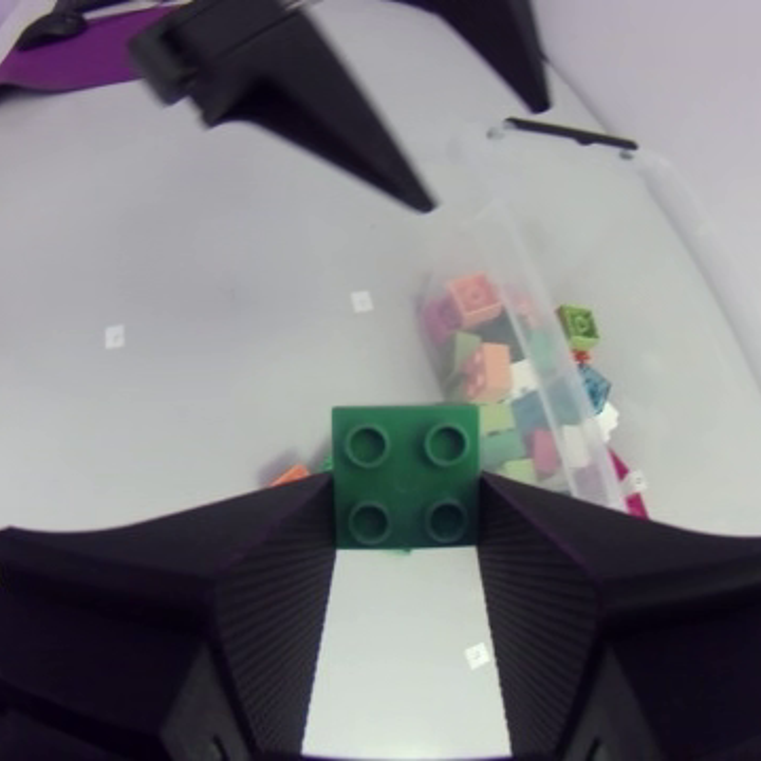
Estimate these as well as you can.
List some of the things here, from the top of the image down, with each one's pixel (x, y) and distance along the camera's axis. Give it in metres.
orange toy brick: [474, 299]; 0.279 m
pink toy brick: [440, 316]; 0.342 m
clear plastic box: [493, 339]; 0.261 m
orange toy brick: [487, 373]; 0.279 m
white toy brick: [525, 379]; 0.230 m
blue toy brick: [597, 385]; 0.351 m
blue toy brick: [529, 411]; 0.232 m
white toy brick: [573, 451]; 0.178 m
pink toy brick: [544, 455]; 0.222 m

